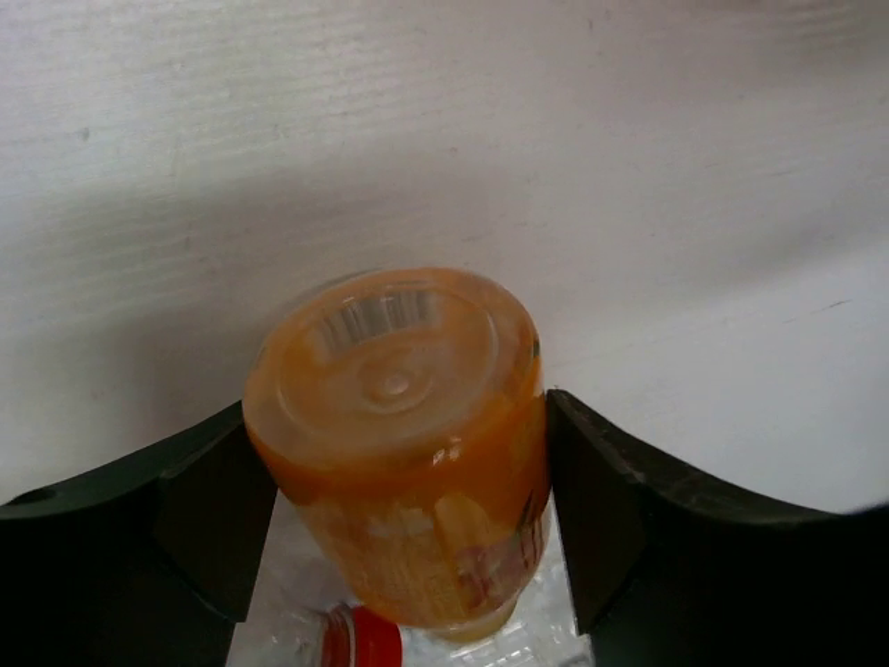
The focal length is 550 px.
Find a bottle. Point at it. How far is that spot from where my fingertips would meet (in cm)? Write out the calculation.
Where the fingertips would meet: at (414, 400), depth ≈ 14.9 cm
Bottle: at (396, 416), depth ≈ 10.8 cm
Forward = object depth - fingertip depth = 10.8 - 14.9 = -4.1 cm
Right of the fingertips ≈ -0.2 cm
Down from the fingertips ≈ -0.1 cm
Distance = sqrt(forward^2 + right^2 + down^2) = sqrt((-4.1)^2 + (-0.2)^2 + (-0.1)^2) = 4.1 cm
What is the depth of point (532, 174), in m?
0.16
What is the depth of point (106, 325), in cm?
13.5
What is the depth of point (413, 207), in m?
0.15
